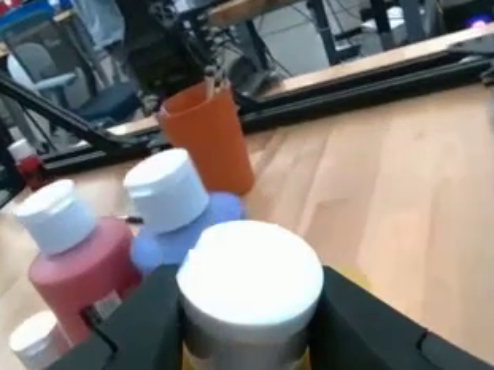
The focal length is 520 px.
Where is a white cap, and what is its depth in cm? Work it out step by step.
Position in the image: (164, 188)
Edges: (134, 207), (198, 175)
Apparent size = √((198 - 134)² + (207 - 175)²) = 72 px
Actual size ≈ 2.7 cm
Depth = focal length · actual size / apparent size = 520 · 2.7 / 72 = 19.5 cm
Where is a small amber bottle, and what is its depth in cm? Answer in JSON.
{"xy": [250, 277], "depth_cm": 9.4}
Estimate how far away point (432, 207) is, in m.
0.385
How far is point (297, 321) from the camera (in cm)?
8.8
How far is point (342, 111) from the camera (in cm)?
61.0
